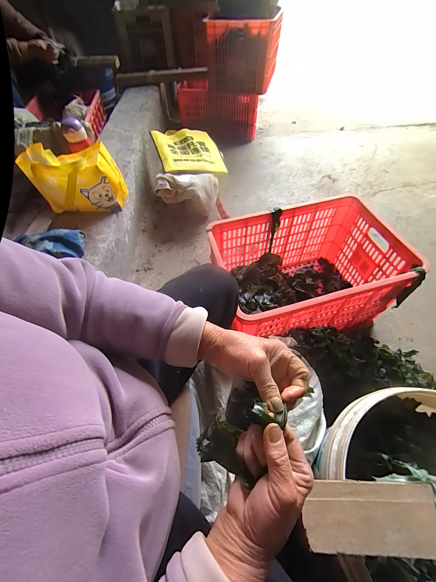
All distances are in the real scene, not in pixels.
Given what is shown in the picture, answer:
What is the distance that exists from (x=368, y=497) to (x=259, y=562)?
0.154m

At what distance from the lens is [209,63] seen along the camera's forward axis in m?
1.372

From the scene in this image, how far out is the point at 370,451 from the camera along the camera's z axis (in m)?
0.383

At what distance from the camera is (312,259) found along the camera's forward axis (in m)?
1.003

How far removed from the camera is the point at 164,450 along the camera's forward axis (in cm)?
24.5

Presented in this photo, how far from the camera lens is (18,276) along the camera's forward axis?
21.4 cm

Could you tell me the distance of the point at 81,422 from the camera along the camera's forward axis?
169 mm

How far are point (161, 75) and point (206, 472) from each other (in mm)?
2085

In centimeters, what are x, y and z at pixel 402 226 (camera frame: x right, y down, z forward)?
(86.7, -30.5, 112.7)

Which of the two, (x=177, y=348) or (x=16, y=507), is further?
(x=177, y=348)

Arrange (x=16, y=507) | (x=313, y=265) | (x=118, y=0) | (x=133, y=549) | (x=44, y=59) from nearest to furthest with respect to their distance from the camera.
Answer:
(x=16, y=507), (x=133, y=549), (x=313, y=265), (x=44, y=59), (x=118, y=0)

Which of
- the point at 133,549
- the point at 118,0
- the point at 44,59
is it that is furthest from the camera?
the point at 118,0

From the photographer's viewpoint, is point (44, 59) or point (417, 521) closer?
point (417, 521)

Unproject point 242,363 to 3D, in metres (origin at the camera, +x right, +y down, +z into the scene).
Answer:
(0.027, 0.082, 0.269)

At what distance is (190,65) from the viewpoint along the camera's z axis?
5.182 ft

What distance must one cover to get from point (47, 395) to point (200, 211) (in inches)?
41.10

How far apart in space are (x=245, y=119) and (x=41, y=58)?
1.138 m

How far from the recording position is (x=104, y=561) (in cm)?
18.2

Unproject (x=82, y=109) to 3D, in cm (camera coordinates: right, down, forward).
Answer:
(-62.0, -83.0, 109.5)

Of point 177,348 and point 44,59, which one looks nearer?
point 177,348

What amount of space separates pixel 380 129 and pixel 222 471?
2209mm

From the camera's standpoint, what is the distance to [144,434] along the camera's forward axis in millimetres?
248

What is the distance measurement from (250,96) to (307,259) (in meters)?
1.120
